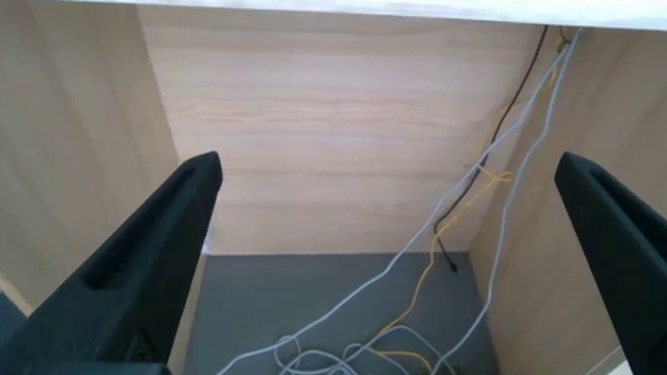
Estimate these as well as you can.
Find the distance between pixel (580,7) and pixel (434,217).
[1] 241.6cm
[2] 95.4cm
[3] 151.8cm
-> 2
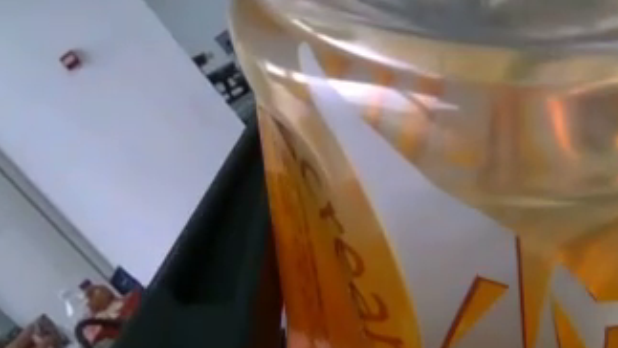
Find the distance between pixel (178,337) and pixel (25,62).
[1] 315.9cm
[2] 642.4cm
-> 1
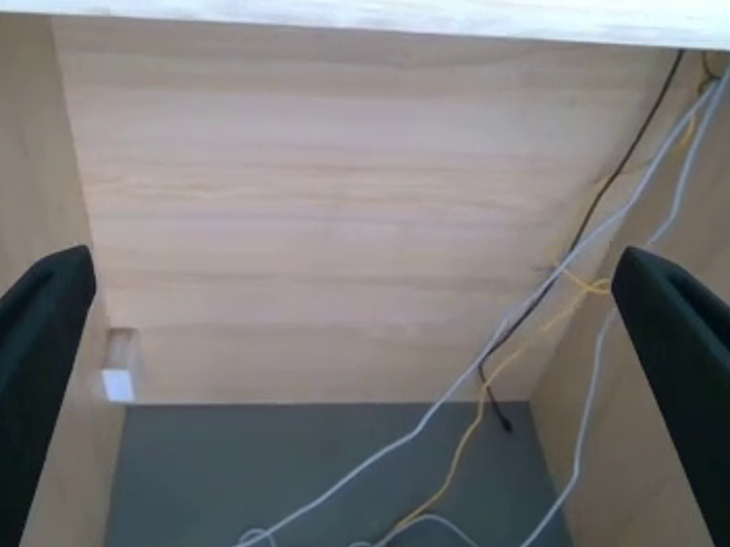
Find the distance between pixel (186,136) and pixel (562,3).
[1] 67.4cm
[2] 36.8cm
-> 1
